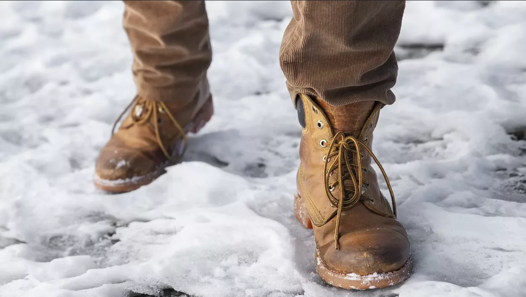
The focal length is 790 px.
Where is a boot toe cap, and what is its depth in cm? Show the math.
Location: (366, 253)
Edge pixels: (321, 258), (408, 247)
Apparent size = √((408 − 321)² + (258 − 247)²) = 88 px
Real size ≈ 10.4 cm
Depth = focal length × real size / apparent size = 790 × 10.4 / 88 = 93.4 cm
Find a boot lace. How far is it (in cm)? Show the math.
Location: (347, 173)
Edge pixels: (338, 247), (342, 132)
Apparent size = √((342 − 338)² + (247 − 132)²) = 115 px
Real size ≈ 14.4 cm
Depth = focal length × real size / apparent size = 790 × 14.4 / 115 = 98.9 cm
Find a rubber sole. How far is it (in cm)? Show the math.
Location: (161, 167)
Edge pixels: (109, 192), (213, 112)
Apparent size = √((213 − 109)² + (192 − 112)²) = 131 px
Real size ≈ 20.3 cm
Depth = focal length × real size / apparent size = 790 × 20.3 / 131 = 122.4 cm
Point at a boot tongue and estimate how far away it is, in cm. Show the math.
Location: (347, 116)
Edge pixels: (325, 115), (368, 117)
Apparent size = √((368 − 325)² + (117 − 115)²) = 43 px
Real size ≈ 5.4 cm
Depth = focal length × real size / apparent size = 790 × 5.4 / 43 = 99.2 cm
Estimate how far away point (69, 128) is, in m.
1.41
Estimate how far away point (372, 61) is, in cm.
91.8
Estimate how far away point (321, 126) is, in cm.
99.7
